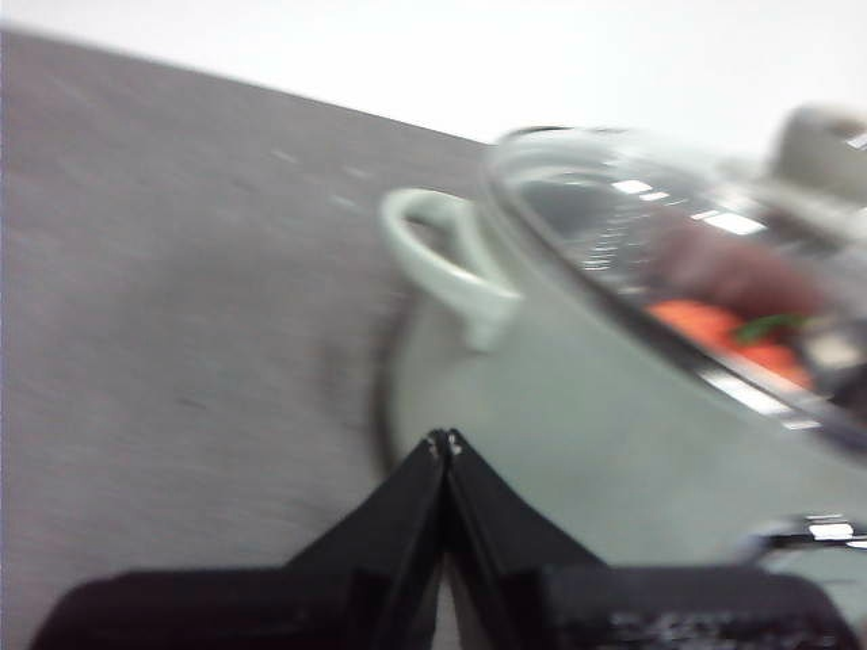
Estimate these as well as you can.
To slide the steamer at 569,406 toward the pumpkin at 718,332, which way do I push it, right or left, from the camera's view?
Right

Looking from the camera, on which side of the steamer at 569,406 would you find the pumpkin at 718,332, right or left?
Right

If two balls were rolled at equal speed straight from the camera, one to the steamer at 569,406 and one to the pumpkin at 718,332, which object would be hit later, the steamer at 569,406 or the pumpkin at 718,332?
The pumpkin

